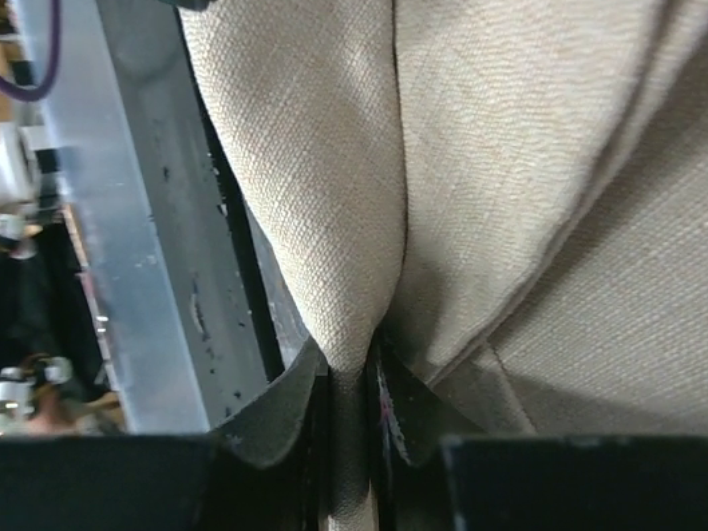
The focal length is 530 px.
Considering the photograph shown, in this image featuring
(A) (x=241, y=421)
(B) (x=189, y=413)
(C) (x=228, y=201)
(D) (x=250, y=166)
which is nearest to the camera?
(A) (x=241, y=421)

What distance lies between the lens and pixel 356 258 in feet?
0.356

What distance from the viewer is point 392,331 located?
131 mm

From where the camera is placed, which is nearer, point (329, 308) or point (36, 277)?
point (329, 308)

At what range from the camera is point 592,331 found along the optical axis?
3.78 inches

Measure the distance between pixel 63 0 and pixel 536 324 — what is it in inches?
17.38

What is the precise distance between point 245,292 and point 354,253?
140 mm

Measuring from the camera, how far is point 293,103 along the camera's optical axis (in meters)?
0.103

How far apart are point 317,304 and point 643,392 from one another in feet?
0.206

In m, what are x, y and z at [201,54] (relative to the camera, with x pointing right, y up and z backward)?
(-0.030, 0.041, -0.102)

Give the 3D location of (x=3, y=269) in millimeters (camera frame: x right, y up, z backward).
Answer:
(-599, -7, -889)

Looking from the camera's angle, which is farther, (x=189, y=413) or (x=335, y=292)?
(x=189, y=413)

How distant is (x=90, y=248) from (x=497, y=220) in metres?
0.590

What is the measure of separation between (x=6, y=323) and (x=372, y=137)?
99.3 cm

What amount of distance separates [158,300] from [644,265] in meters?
0.340

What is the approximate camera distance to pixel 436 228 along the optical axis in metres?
0.112

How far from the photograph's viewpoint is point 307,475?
0.276ft

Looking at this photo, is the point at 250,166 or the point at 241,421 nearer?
the point at 241,421

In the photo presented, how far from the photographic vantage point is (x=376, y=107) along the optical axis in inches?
4.20

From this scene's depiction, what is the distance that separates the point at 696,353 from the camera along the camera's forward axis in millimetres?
81

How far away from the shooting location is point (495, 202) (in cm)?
9.8

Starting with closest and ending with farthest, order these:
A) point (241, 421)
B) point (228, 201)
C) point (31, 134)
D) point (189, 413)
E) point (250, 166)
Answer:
point (241, 421) < point (250, 166) < point (228, 201) < point (189, 413) < point (31, 134)

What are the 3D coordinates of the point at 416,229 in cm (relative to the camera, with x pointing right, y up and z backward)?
(1.4, 0.8, -11.6)
